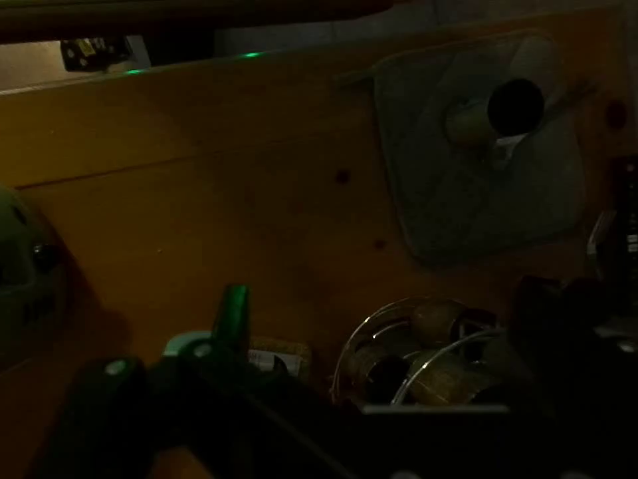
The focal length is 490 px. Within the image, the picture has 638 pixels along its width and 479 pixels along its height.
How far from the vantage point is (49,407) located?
427 mm

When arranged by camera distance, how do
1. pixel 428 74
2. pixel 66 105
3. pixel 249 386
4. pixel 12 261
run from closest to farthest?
pixel 249 386 → pixel 12 261 → pixel 66 105 → pixel 428 74

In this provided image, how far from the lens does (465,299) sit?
51.0 centimetres

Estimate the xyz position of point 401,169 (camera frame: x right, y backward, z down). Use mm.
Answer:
(80, -482, -69)

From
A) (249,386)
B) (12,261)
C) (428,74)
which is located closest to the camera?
(249,386)

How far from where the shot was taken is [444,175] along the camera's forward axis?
1.605 ft

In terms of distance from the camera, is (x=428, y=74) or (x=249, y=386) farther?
(x=428, y=74)

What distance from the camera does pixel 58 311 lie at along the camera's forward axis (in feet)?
1.285

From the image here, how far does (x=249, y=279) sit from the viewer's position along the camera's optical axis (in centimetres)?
46.1

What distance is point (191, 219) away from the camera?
1.466 feet

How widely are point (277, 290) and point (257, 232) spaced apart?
5.9 cm

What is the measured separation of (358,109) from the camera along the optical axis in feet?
1.560

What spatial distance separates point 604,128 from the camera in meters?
0.534

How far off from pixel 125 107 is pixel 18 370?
0.831 feet

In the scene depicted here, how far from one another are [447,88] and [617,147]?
203 millimetres

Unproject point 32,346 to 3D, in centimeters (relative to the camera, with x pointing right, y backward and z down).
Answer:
(-22.1, -36.4, 8.2)

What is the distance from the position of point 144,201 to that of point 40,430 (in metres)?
0.228

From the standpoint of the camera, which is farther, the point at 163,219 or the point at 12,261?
the point at 163,219

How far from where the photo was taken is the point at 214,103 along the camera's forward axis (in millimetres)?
447

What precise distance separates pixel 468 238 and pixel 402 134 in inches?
4.89

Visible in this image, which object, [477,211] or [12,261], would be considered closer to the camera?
[12,261]

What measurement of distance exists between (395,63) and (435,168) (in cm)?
10.9

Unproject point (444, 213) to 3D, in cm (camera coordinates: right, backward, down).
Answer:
(12.4, -49.2, -2.5)
